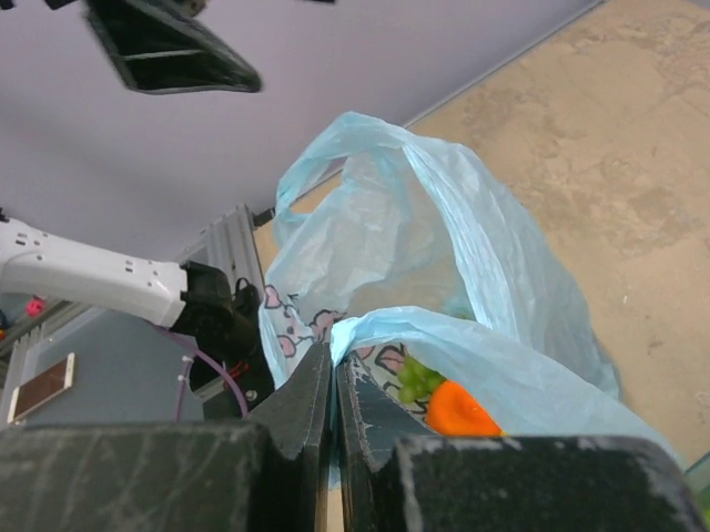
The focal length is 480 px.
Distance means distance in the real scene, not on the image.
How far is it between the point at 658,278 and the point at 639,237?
0.171ft

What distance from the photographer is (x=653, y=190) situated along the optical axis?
1.738 feet

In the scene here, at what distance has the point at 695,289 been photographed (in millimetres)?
456

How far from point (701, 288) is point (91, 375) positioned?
860mm

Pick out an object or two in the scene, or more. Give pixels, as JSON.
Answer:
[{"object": "bag", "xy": [439, 222]}]

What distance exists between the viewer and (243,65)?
10.43 inches

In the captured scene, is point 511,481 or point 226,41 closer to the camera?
point 511,481

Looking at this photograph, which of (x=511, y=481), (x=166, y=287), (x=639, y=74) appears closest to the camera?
(x=511, y=481)

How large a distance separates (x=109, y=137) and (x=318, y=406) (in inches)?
29.31

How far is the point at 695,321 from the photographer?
44.2 centimetres

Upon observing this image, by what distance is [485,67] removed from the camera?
819 mm

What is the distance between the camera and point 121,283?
1.659 ft

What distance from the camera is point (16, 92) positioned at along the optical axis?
24.66 inches

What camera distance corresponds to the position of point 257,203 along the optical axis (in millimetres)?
868

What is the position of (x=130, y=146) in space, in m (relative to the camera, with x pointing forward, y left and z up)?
(0.725, 0.344, 0.182)

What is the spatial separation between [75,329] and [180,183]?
366 mm

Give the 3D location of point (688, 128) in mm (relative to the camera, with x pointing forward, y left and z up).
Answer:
(552, -376, 156)

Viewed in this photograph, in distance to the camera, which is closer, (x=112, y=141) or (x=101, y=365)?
(x=112, y=141)
